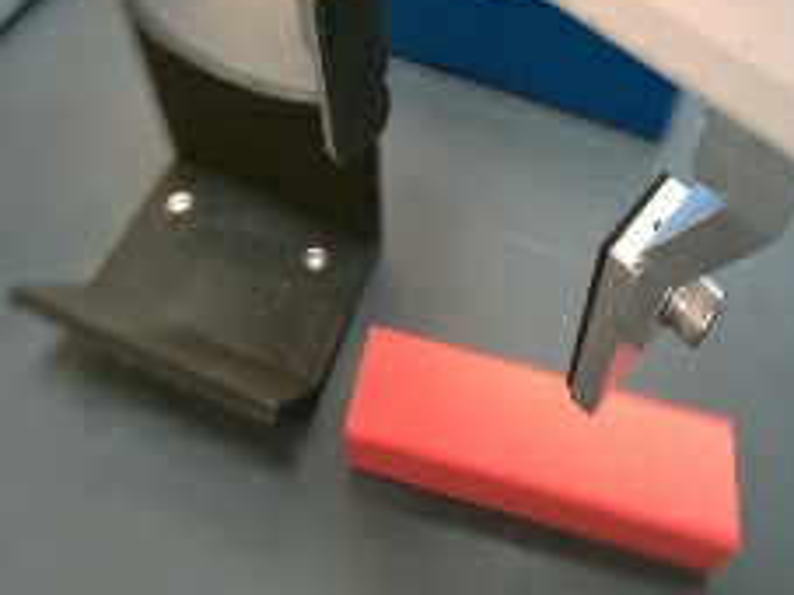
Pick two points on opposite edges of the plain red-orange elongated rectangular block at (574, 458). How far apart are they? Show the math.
Physical span: about 14.9 cm
Edges: (355, 401), (737, 501)
Span in pixels = sqrt((737 - 355)^2 + (501 - 401)^2) = 395 px
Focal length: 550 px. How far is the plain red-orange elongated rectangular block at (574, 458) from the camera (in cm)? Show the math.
Distance from the camera = focal length * physical span / span in pixels = 550 * 14.9 / 395 = 20.7 cm
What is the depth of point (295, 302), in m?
0.256
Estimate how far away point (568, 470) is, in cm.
20.7
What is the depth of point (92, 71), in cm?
32.9
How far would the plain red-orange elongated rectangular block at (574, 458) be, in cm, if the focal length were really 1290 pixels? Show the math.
Distance from the camera = focal length * physical span / span in pixels = 1290 * 14.9 / 395 = 48.7 cm
